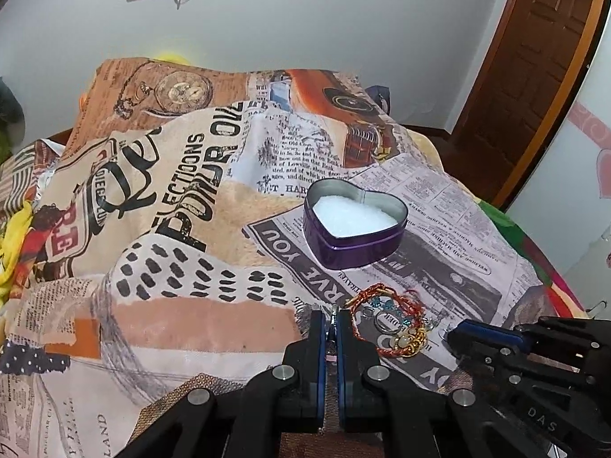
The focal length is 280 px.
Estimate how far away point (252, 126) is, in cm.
32.1
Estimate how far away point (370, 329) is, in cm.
19.4
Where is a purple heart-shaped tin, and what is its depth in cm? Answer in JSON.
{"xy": [335, 253], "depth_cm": 22.5}
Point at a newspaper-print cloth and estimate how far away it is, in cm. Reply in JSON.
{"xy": [166, 265], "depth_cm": 16.0}
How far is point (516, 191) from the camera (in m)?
1.08
